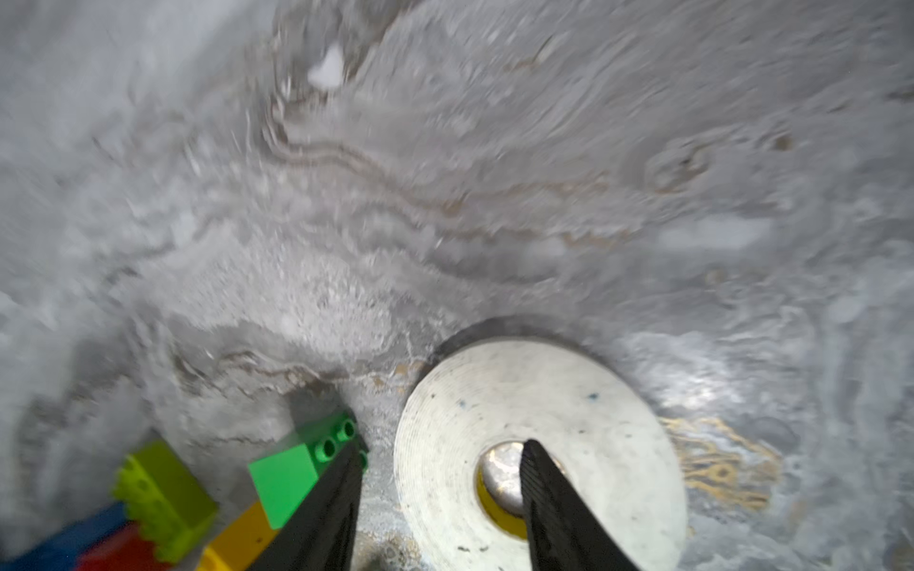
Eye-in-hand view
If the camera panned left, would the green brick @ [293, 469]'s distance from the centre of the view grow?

No.

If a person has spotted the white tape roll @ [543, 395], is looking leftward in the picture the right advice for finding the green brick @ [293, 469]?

Yes.

